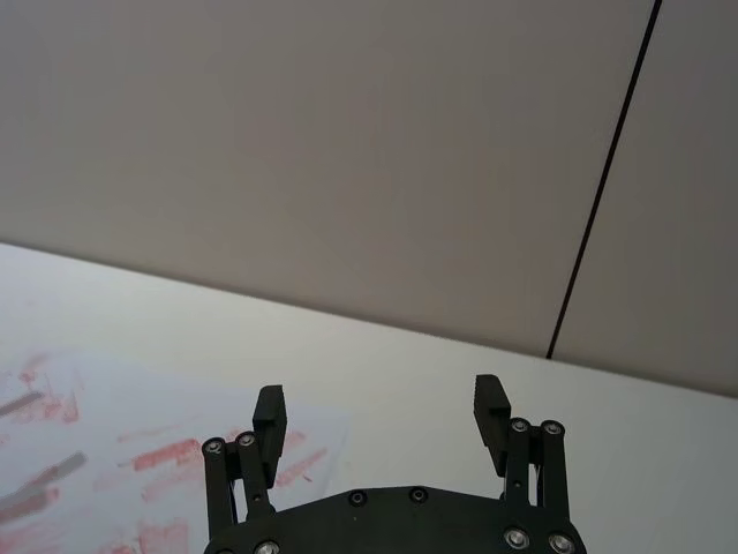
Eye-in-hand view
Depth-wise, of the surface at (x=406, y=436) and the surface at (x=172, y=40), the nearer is the surface at (x=406, y=436).
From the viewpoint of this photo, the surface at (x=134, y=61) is 45.1cm away.
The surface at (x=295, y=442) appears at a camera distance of 33.1cm.
